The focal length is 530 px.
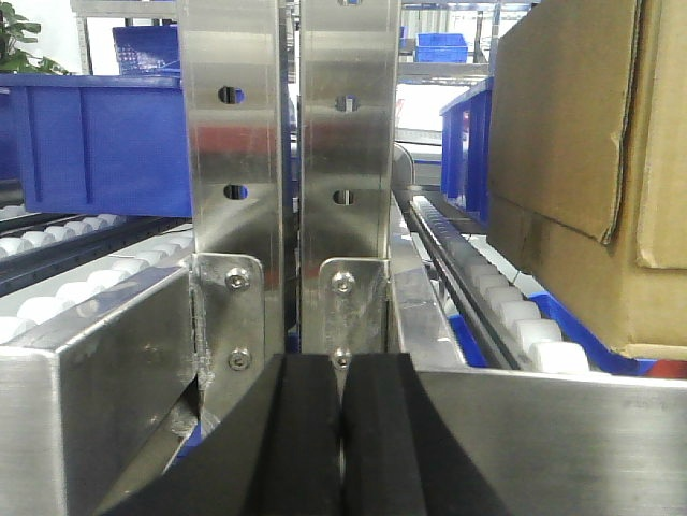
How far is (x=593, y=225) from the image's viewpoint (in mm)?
297

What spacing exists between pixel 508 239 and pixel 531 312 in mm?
93

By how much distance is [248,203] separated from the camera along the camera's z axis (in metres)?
0.276

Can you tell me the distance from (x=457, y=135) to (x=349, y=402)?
31.11 inches

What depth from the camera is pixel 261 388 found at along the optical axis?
9.3 cm

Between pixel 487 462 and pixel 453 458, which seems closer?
pixel 453 458

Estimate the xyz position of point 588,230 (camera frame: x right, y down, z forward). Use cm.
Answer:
(14.6, -0.3, 30.2)

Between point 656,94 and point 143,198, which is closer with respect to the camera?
point 656,94

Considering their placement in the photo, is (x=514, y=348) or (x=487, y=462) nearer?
(x=487, y=462)

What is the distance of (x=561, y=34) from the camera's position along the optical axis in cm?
35.6

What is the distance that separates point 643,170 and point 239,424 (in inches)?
9.33

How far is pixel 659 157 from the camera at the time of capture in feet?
0.793

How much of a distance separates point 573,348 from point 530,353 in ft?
0.102

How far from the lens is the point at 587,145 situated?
0.992 feet

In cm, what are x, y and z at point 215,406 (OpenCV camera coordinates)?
(-6.4, 9.5, 29.6)

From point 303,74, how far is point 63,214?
0.694m

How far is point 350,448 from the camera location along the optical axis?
0.254 ft

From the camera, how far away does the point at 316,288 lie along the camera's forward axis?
0.287 meters

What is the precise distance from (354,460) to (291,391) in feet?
0.073

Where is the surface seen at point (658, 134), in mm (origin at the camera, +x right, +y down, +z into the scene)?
(147, -45, 241)

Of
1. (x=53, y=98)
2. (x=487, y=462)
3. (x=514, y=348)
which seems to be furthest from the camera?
(x=53, y=98)

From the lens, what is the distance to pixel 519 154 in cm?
44.9

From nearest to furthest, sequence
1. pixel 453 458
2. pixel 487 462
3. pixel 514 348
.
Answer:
pixel 453 458 → pixel 487 462 → pixel 514 348
